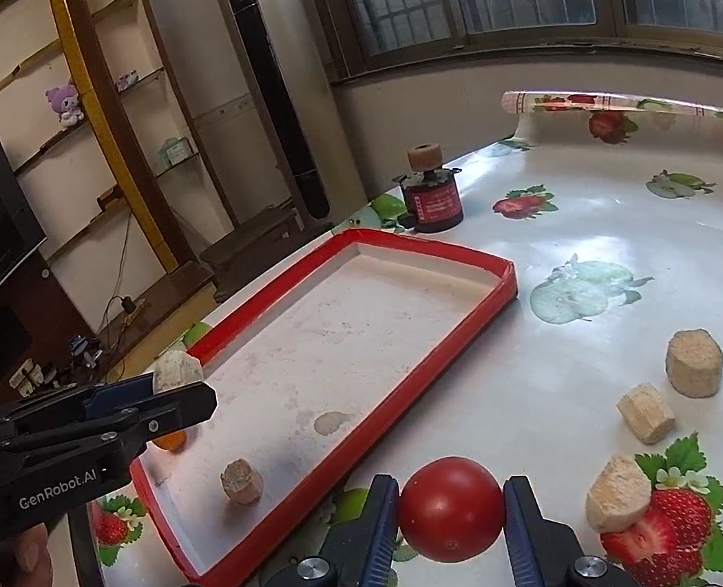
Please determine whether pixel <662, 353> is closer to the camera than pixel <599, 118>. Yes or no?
yes
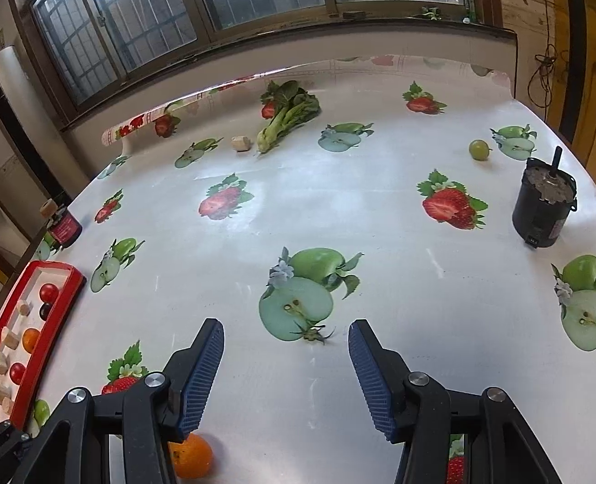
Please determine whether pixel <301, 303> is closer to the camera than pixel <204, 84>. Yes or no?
yes
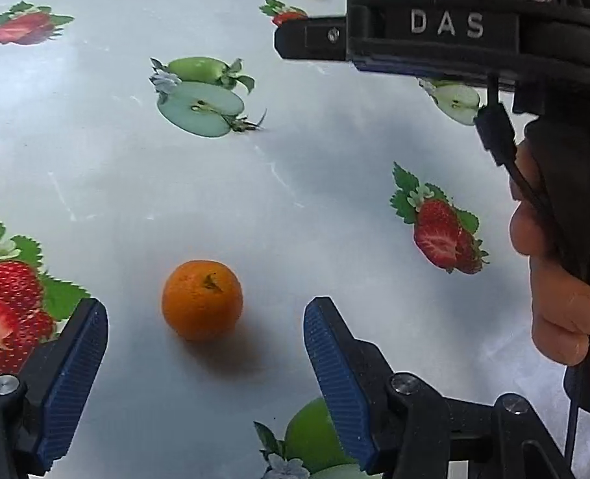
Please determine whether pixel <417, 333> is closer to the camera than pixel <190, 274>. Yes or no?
no
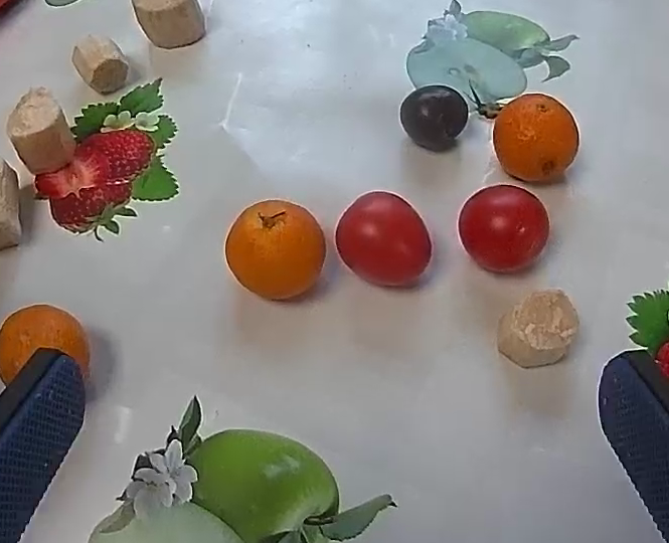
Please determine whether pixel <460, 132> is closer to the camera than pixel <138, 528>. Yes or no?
no
